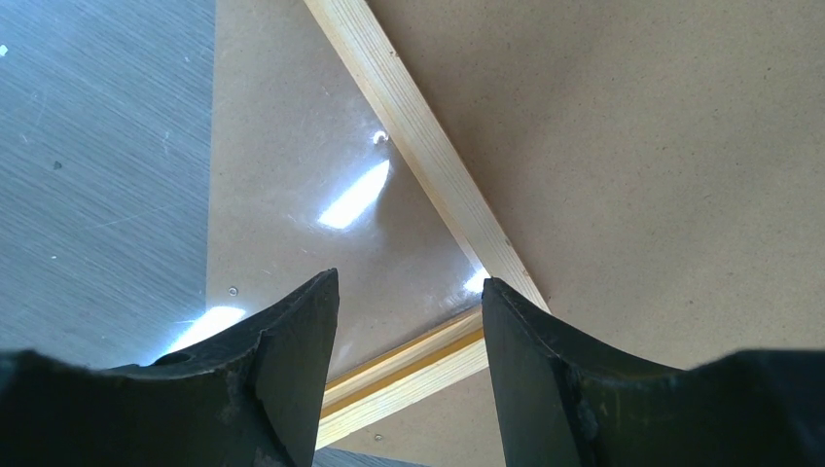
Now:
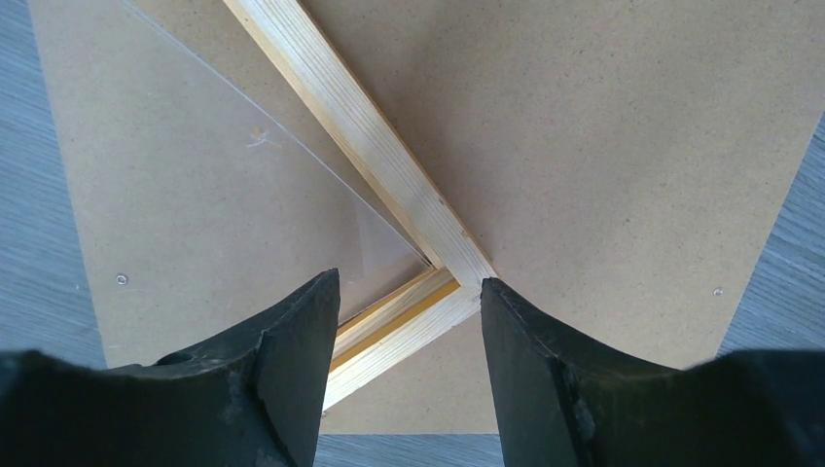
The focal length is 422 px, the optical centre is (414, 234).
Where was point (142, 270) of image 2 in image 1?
[252, 285]
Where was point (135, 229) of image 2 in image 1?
[254, 250]
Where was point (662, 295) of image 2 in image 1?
hidden
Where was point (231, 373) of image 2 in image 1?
on the gripper
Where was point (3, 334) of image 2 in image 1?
[135, 320]
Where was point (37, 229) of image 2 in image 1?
[179, 240]
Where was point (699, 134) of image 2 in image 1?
[771, 231]
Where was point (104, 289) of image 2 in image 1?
[219, 296]
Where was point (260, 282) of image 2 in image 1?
[346, 310]
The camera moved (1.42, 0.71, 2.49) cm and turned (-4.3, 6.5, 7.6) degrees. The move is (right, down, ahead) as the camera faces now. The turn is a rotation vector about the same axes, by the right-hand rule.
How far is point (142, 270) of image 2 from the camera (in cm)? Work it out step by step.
Match in image 1: (252, 285)
Lens distortion: small
Without the rotation = (252, 285) rotated by (4.3, -6.5, -7.6) degrees = (203, 280)
Disparity in x = 203 - 142 = 61 px
Pixels from centre = 203 - 414 = -211 px
Depth = (focal length × move right - pixels from centre × move ahead) / disparity = (422 × 1.42 - (-211) × 2.49) / 61 = (599.24 - (-525.39)) / 61 = 1124.63 / 61 = 18.4 cm
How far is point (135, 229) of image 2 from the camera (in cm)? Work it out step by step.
Match in image 1: (254, 250)
Lens distortion: small
Without the rotation = (254, 250) rotated by (4.3, -6.5, -7.6) degrees = (199, 244)
Disparity in x = 199 - 135 = 64 px
Pixels from centre = 199 - 414 = -215 px
Depth = (focal length × move right - pixels from centre × move ahead) / disparity = (422 × 1.42 - (-215) × 2.49) / 64 = (599.24 - (-535.35)) / 64 = 1134.59 / 64 = 17.7 cm
